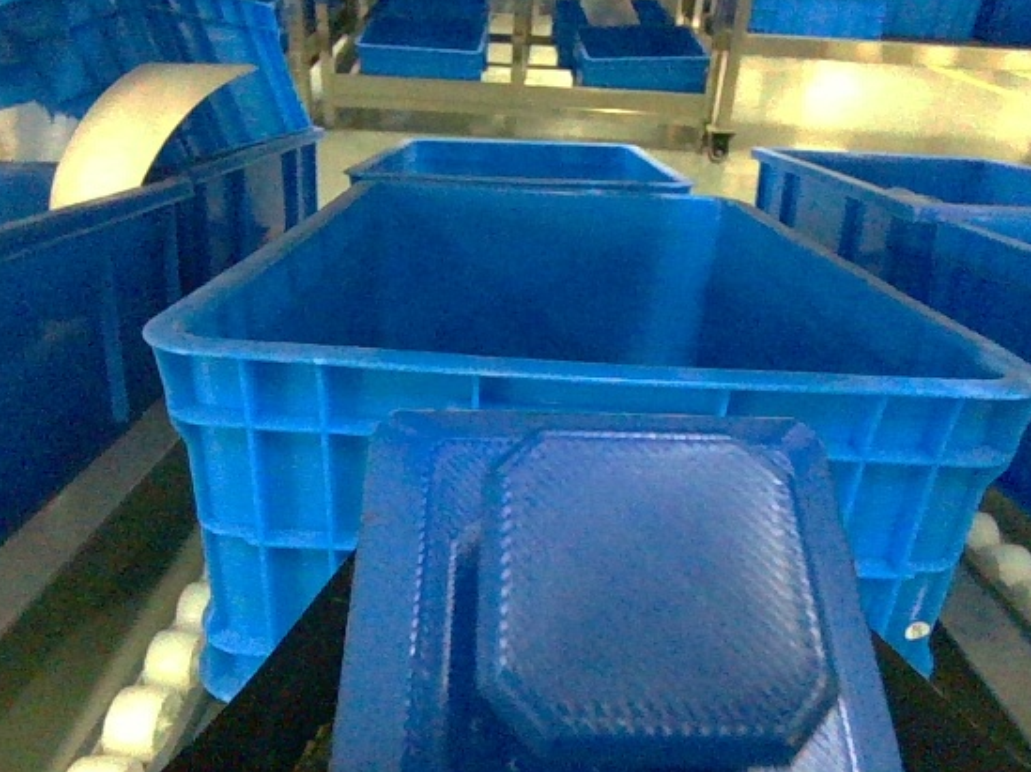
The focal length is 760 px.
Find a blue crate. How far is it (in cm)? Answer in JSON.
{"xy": [254, 355], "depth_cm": 24.3}
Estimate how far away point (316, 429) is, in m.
0.26
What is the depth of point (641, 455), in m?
0.07
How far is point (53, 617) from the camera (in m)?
0.35
